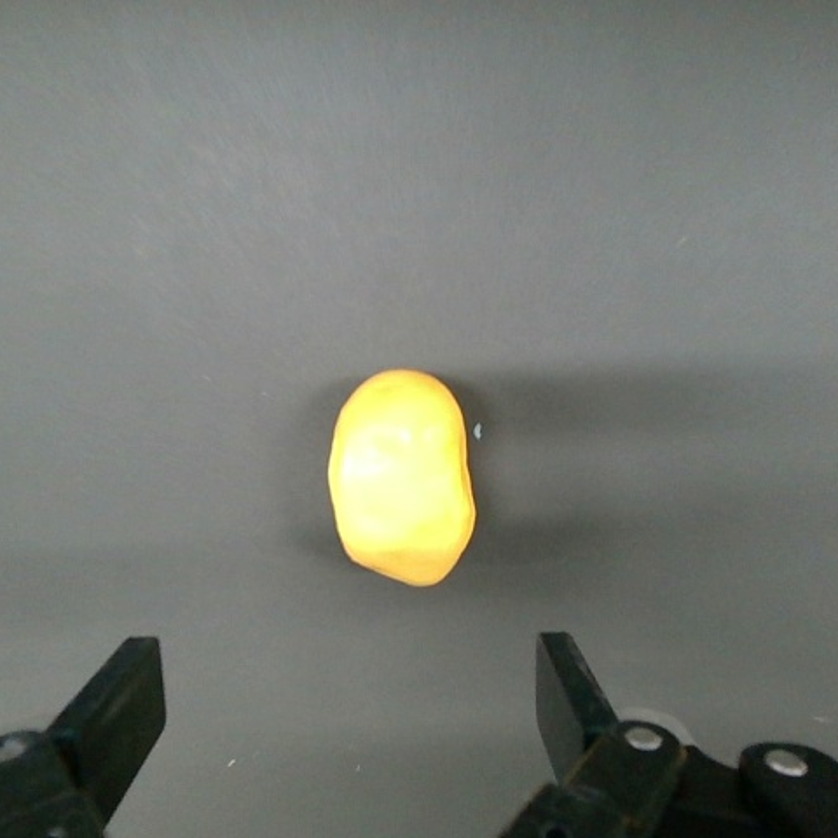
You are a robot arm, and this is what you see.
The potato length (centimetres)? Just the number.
9.0
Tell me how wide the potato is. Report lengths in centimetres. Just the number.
5.8
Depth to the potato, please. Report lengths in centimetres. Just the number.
26.7
